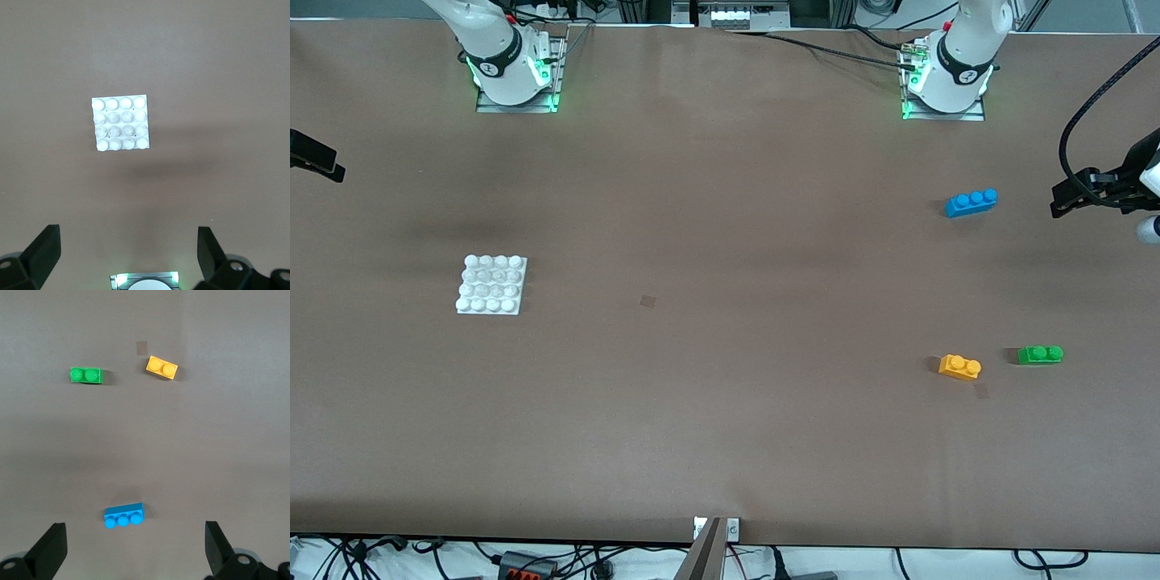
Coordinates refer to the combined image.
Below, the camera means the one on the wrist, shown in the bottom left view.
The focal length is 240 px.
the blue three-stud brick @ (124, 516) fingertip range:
42 centimeters
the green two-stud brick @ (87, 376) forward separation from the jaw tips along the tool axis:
34 centimeters
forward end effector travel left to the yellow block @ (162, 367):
35 centimeters
